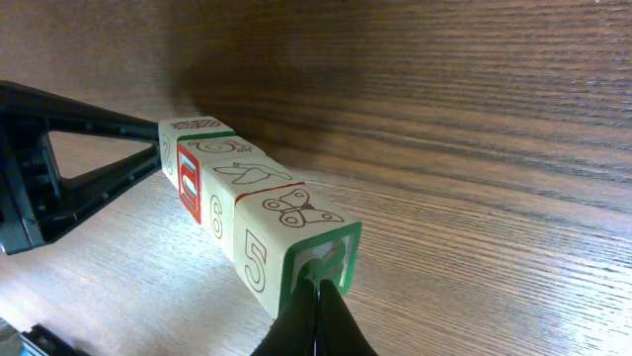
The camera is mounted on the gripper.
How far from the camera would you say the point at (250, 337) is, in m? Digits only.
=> 0.230
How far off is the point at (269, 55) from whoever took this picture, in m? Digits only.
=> 0.156
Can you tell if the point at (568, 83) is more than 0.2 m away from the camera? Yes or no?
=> No
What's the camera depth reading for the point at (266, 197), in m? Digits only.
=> 0.109
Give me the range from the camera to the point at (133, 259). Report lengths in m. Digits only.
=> 0.277
